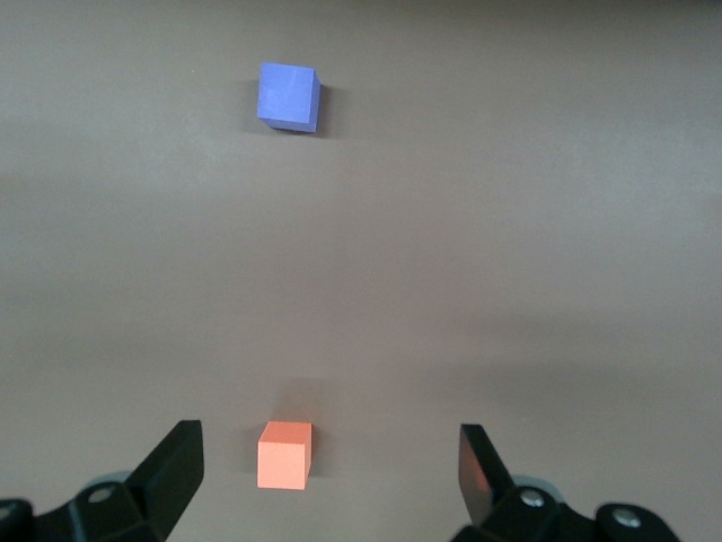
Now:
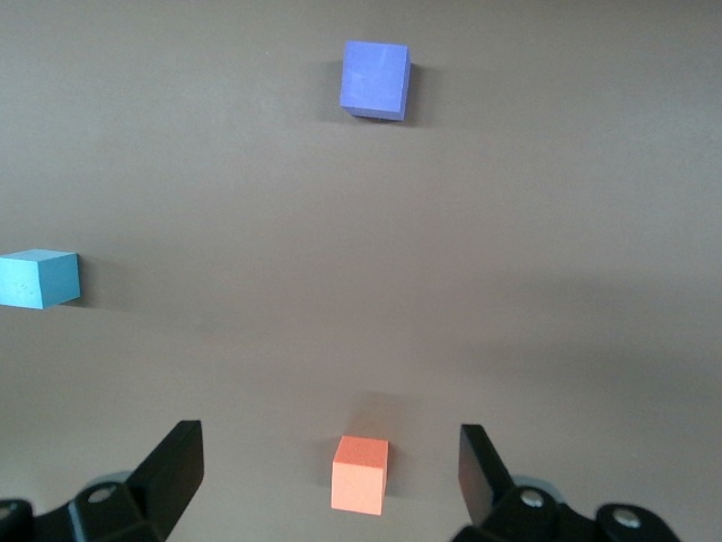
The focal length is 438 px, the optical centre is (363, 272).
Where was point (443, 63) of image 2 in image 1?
[348, 85]
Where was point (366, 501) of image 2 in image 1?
[290, 478]
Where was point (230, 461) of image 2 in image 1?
hidden
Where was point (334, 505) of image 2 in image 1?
[260, 483]
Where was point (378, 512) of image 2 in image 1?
[302, 487]
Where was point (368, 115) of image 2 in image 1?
[284, 127]
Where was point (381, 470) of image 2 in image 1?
[305, 447]
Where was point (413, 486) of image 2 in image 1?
[336, 464]
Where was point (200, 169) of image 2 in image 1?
[129, 175]
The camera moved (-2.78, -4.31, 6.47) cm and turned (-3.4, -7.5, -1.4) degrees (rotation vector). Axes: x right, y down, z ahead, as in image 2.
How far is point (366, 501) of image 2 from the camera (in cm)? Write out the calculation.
Match in image 1: (290, 478)
Lens distortion: small
Without the rotation = (290, 478) rotated by (3.4, 7.5, 1.4) degrees = (345, 443)
Shift in y = 443 − 501 = -58 px
Pixels from centre = 443 − 272 = 171 px
Depth = (focal length × move down − pixels from centre × move ahead) ÷ shift = (438 × (-4.31) − 171 × 6.47) ÷ (-58) = (-1887.78 − 1106.37) ÷ (-58) = -2994.15 ÷ (-58) = 51.6 cm
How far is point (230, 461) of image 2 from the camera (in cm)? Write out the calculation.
Match in image 1: hidden, so can't triangulate
Depth ≈ 59.8 cm
